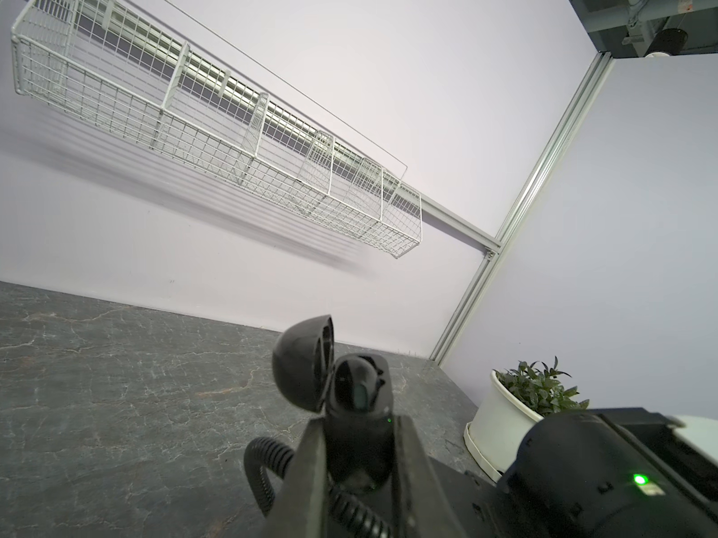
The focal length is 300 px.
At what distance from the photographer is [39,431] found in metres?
0.29

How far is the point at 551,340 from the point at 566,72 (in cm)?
65.9

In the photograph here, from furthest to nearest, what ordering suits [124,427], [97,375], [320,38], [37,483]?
[320,38] → [97,375] → [124,427] → [37,483]

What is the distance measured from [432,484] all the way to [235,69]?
0.56m

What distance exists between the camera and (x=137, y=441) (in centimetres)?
32.1

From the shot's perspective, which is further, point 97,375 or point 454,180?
point 454,180

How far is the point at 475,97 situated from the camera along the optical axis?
693 mm

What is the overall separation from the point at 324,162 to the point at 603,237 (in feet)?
2.28

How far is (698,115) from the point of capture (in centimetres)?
66.5

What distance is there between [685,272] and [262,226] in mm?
860

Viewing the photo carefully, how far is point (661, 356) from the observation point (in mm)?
625

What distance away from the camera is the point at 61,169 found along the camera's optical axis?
1.412 feet

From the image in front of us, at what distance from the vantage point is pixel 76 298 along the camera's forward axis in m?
0.46

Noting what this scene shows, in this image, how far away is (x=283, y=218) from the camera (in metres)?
0.62

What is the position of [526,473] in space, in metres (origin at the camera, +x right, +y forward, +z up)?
(0.085, 0.157, -0.097)

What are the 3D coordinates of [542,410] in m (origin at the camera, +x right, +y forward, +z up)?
(0.329, 0.551, -0.236)

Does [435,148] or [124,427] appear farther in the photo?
[435,148]

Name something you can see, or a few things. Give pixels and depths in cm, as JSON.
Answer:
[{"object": "black charging case", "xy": [360, 396], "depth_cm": 8.2}]
